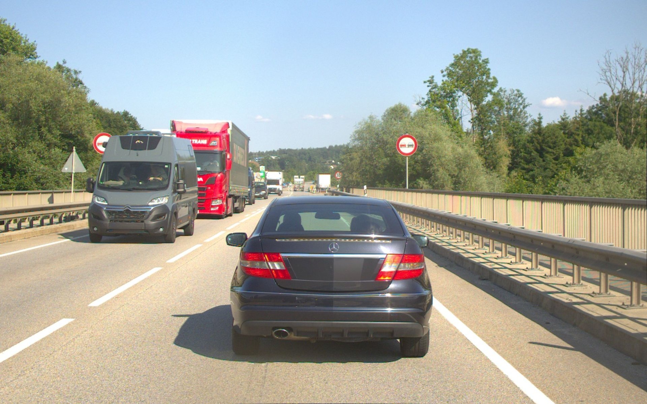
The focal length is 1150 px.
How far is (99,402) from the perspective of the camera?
7.99 metres

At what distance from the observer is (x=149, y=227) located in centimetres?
2748

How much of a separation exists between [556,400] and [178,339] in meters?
4.18

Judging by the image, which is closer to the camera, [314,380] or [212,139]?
[314,380]

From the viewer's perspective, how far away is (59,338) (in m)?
11.0

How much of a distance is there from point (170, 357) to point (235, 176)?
37074 mm

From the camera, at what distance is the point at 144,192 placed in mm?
28030

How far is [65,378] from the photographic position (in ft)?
29.2

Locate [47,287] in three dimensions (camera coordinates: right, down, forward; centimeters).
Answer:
(-384, 125, 1618)

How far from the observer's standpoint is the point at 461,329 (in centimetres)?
1201

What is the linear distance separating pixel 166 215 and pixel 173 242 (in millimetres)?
683

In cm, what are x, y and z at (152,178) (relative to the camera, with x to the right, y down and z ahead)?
(-464, -53, 3175)

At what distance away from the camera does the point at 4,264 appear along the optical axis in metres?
20.3

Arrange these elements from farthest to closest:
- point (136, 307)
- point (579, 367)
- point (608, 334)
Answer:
point (136, 307) → point (608, 334) → point (579, 367)

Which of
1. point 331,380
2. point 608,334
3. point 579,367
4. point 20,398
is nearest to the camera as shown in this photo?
point 20,398

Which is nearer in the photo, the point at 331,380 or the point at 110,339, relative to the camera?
the point at 331,380

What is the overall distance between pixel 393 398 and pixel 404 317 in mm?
692

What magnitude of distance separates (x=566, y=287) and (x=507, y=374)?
5.89 meters

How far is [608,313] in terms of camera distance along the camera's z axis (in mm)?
11927

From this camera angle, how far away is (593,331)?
1168 cm

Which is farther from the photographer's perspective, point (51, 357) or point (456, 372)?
point (51, 357)

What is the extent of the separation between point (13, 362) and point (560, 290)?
23.8ft

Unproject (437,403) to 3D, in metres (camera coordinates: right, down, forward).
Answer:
(0.81, 1.42, 8.02)
